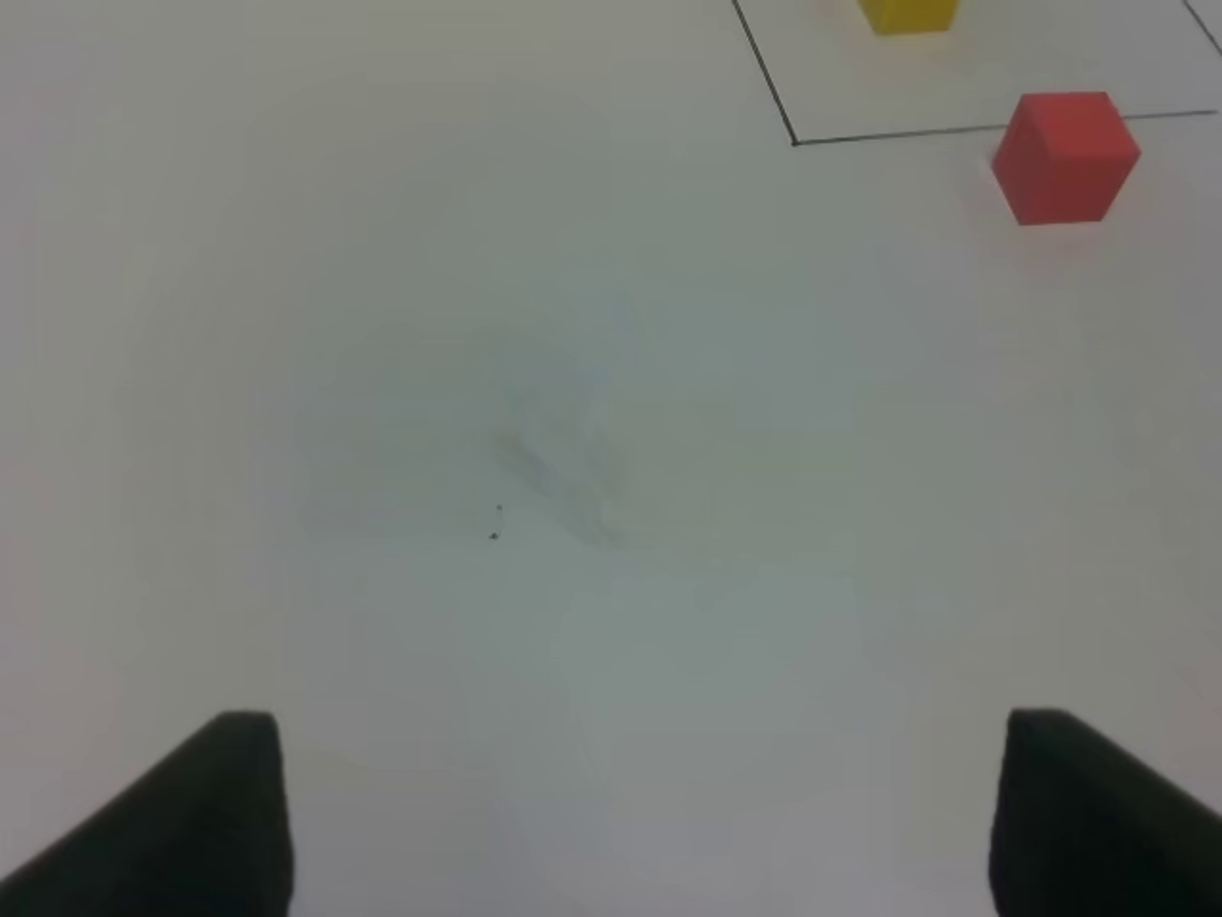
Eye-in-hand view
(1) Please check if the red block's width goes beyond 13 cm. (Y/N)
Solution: N.
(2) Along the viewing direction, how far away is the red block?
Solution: It's roughly 47.7 cm from the lens.
